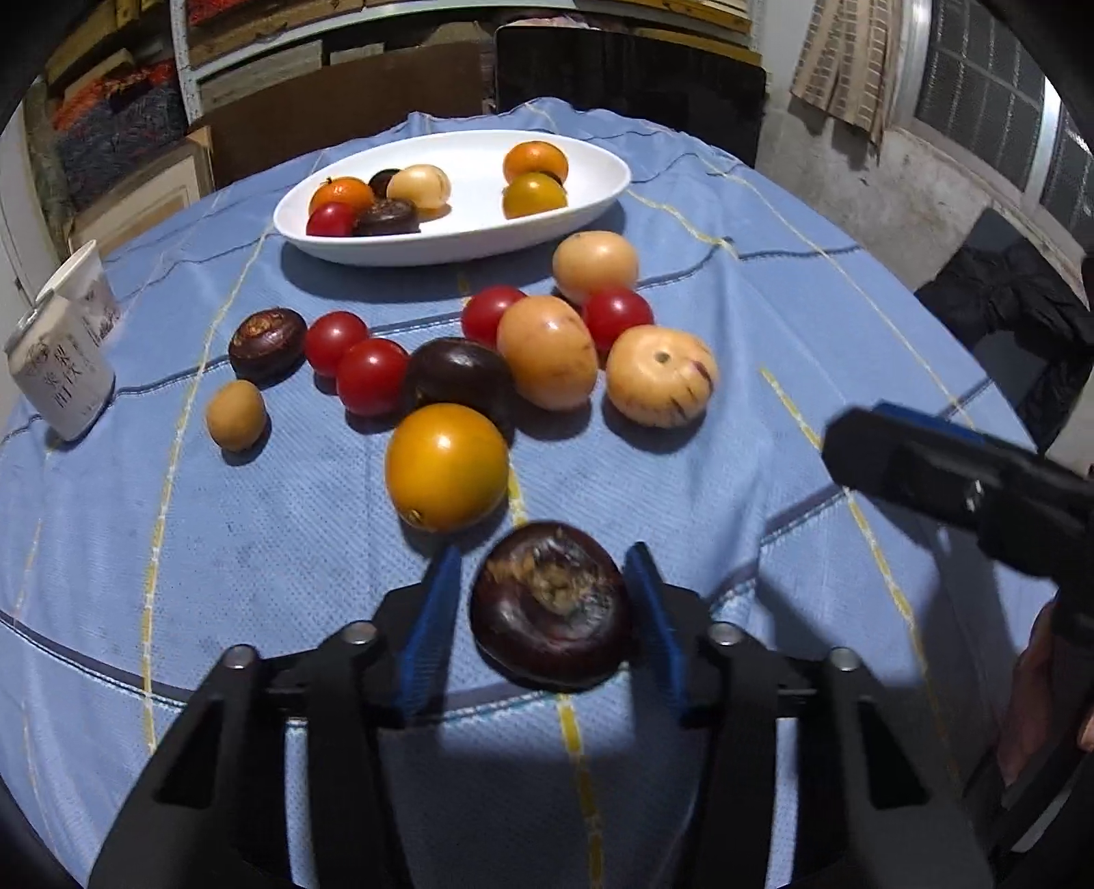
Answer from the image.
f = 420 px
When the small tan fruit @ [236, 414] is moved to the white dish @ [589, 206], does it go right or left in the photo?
Right
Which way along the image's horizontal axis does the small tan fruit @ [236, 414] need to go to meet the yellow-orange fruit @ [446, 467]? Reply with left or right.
Right
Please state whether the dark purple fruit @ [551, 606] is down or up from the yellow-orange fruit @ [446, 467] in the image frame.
Down
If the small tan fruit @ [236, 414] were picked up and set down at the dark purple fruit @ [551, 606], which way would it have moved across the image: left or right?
Right
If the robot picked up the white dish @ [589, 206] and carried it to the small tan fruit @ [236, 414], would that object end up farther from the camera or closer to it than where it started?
Closer
